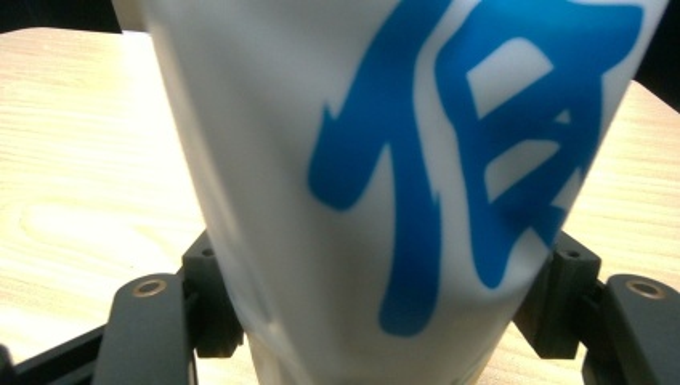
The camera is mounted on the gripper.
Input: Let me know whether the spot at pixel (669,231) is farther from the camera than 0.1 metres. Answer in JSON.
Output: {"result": true}
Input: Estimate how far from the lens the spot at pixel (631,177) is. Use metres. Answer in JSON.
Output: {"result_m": 0.22}
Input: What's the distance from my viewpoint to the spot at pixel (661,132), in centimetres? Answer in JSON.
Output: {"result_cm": 27}
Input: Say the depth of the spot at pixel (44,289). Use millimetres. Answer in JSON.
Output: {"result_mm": 153}
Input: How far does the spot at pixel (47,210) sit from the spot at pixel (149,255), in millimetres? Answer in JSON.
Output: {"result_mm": 78}
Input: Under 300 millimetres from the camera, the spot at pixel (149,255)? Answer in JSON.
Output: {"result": true}
